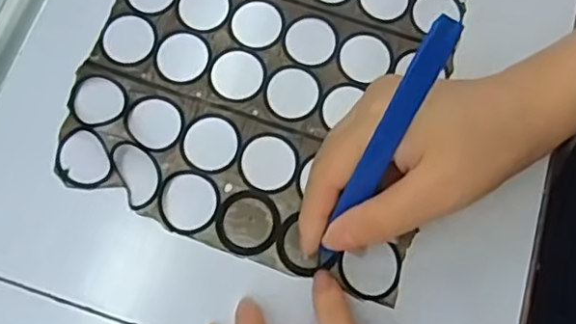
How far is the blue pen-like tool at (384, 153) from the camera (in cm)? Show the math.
Edges: (454, 18), (318, 266)
Physical size across the view ≈ 12.6 cm
Apparent size = √((454 − 318)² + (266 − 18)²) = 283 px
Focal length ≈ 620 px
Depth = focal length × physical size ÷ apparent size = 620 × 12.6 ÷ 283 = 27.6 cm
